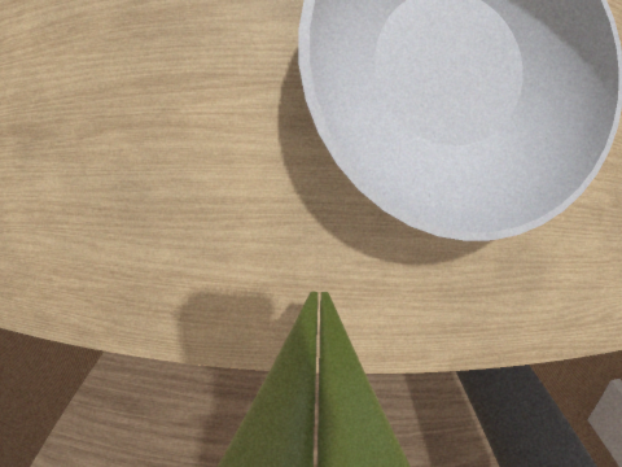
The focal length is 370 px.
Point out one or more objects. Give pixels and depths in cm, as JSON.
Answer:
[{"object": "bowl", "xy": [464, 105], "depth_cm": 12.9}]

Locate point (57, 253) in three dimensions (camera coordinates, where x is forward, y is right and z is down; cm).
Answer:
(15.6, -12.8, 1.0)

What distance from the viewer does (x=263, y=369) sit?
178 mm

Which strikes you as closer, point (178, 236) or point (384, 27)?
point (384, 27)

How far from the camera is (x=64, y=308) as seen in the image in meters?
0.167

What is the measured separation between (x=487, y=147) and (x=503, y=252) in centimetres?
5.2

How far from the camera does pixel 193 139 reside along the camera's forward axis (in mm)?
138

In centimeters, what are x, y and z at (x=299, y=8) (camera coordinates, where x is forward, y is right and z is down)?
(12.0, -0.5, -8.4)

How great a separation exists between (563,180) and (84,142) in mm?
195

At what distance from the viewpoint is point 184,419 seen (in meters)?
0.539

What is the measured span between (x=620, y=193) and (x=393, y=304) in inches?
5.36

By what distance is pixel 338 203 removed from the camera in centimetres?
14.7

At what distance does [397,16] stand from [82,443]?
26.28 inches

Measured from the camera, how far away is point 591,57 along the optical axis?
0.099m

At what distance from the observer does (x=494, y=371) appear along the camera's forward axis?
37.4cm

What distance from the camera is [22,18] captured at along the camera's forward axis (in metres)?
0.115
